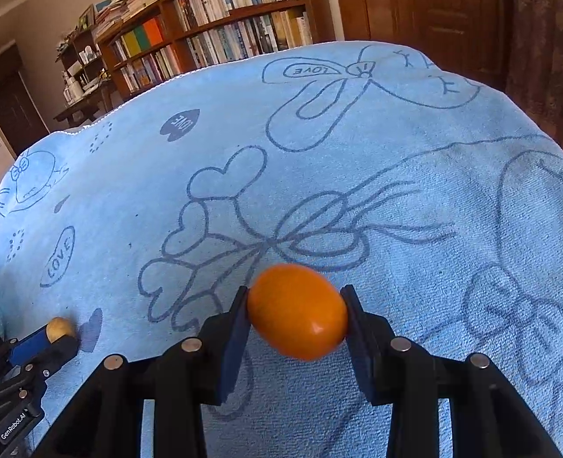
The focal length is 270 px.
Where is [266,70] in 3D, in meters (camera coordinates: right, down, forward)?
(-0.027, -0.246, 0.370)

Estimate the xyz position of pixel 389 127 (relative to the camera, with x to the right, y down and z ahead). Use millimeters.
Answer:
(96, -91, 218)

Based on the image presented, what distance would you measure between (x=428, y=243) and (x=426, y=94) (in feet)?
0.63

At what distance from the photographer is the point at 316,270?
0.15 m

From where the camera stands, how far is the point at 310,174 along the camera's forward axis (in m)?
0.20

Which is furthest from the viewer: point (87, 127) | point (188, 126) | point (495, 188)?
point (87, 127)

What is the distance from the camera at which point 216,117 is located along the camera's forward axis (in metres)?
0.31

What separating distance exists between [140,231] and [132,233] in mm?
10

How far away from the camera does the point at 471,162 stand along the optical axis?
0.538 ft

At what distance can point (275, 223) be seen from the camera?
7.22 inches

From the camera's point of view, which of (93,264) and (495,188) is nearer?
(495,188)

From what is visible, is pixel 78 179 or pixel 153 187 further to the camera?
pixel 78 179

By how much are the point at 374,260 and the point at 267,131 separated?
17.2cm

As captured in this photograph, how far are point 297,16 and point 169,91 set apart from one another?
2.905 ft

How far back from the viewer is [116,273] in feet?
0.63

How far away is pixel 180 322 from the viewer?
152 millimetres

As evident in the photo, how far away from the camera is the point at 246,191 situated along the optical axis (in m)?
0.21

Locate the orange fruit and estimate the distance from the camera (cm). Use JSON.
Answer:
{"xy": [297, 311], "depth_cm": 9.7}
